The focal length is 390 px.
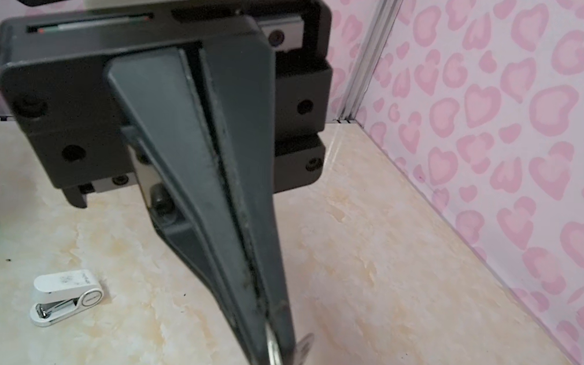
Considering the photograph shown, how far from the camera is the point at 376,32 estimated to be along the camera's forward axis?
87.9 centimetres

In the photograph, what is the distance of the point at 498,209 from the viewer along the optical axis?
68.1cm

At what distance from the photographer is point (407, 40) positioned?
842 mm

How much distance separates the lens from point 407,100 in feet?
2.776

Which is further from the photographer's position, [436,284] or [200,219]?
[436,284]

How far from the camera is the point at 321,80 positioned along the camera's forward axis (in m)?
0.149

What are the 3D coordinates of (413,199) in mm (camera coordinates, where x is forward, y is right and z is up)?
(760, 237, -32)

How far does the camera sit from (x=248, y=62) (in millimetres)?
111

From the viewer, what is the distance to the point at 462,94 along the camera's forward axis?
2.409ft

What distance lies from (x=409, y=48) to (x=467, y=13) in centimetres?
13.8

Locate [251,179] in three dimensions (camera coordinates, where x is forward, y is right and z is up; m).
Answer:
(0.097, -0.010, 0.001)

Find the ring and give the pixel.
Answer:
[272,353]

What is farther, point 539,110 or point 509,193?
point 509,193

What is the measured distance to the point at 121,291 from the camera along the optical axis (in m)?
0.440

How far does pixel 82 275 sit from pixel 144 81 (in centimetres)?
37.2

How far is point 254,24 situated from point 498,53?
2.233ft

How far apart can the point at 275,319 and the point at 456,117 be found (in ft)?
2.452

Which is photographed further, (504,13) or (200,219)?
(504,13)
